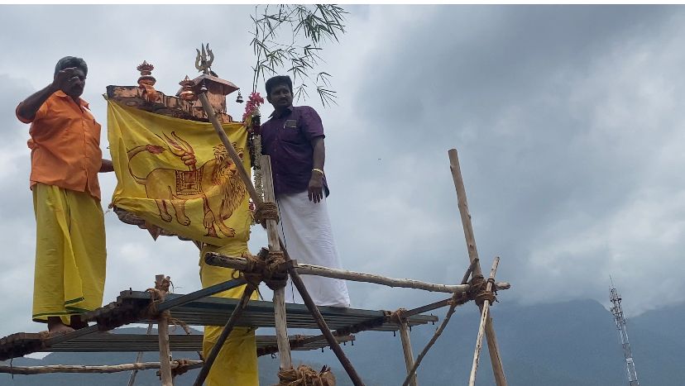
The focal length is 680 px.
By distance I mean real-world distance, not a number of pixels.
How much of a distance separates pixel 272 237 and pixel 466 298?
8.12 feet

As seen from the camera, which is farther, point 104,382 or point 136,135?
point 104,382

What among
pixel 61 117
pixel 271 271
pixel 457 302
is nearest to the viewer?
pixel 271 271

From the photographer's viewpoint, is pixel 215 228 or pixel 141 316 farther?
pixel 215 228

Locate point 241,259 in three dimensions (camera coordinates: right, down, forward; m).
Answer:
(-0.68, 0.44, 4.51)

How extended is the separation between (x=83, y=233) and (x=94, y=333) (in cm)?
80

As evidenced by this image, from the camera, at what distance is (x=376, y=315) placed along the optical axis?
6.79m

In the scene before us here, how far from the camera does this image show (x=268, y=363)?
7850 centimetres

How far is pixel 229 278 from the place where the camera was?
18.7 feet

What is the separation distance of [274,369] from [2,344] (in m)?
55.2

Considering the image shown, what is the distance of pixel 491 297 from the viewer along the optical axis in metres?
6.40

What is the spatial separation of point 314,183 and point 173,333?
2.27 m

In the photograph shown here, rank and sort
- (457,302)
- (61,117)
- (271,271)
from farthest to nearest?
(457,302) > (61,117) > (271,271)

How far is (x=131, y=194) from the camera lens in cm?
539

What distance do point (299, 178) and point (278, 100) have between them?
0.78 meters

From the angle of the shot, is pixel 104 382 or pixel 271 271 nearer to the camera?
pixel 271 271

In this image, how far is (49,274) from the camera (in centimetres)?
510

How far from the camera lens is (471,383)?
18.3 ft

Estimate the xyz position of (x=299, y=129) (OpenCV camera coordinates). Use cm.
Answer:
(-39, -59, 627)

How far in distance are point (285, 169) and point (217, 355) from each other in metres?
1.84

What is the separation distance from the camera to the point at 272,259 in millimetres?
4617

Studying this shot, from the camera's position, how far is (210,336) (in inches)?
225

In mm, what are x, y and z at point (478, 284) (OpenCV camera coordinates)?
(1292, 872, 6426)
